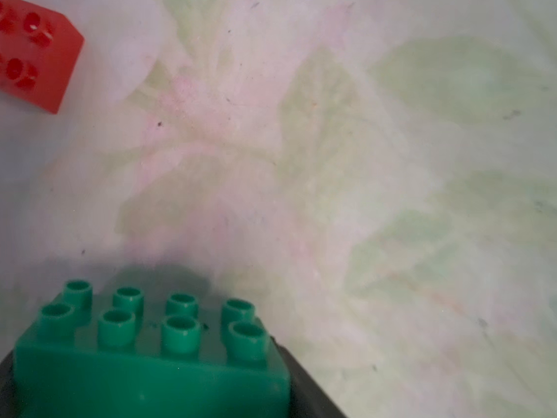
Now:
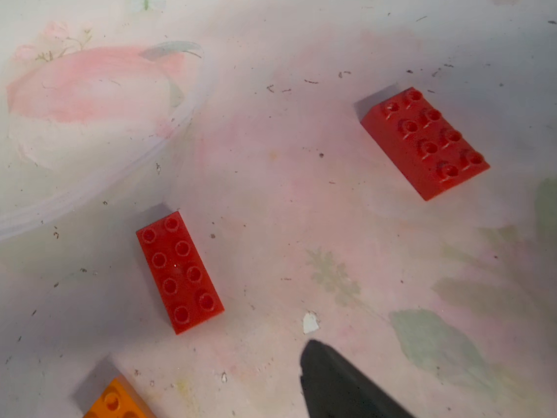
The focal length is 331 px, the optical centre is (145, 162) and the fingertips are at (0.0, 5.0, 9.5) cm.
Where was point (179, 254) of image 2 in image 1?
out of view
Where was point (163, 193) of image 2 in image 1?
out of view
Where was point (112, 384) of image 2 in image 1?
out of view
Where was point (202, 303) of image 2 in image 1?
out of view
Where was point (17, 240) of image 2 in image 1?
out of view
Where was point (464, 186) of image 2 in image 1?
[85, 53]
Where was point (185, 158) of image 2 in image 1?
out of view
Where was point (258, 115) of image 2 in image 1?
out of view
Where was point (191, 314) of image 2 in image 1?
out of view
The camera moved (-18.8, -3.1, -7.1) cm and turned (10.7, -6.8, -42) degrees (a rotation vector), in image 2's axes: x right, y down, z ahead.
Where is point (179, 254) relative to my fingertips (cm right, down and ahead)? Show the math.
Match in image 1: out of view, so can't triangulate
Depth by eye ≈ 20.3 cm
Right of the camera ≈ 2.1 cm
Down from the camera ≈ 5.2 cm
From the fingertips = (right, down, depth) - fingertips = (2.1, 5.2, 20.3) - (0.0, 5.0, 9.5) = (2.1, 0.2, 10.8) cm
Between the fingers? no
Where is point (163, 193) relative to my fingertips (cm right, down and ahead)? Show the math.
Match in image 1: out of view, so can't triangulate
Depth by eye ≈ 24.3 cm
Right of the camera ≈ 1.3 cm
Down from the camera ≈ 2.1 cm
From the fingertips = (right, down, depth) - fingertips = (1.3, 2.1, 24.3) - (0.0, 5.0, 9.5) = (1.3, -2.9, 14.8) cm
Between the fingers? no
